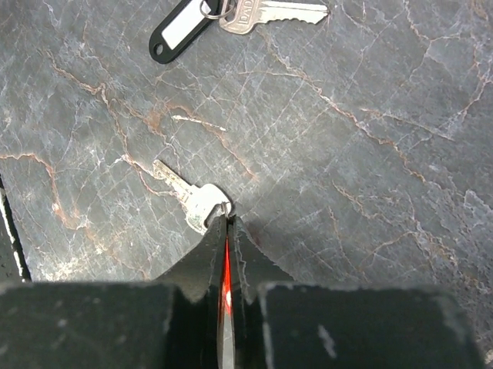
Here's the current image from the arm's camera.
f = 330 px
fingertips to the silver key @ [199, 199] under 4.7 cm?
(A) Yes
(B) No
(A)
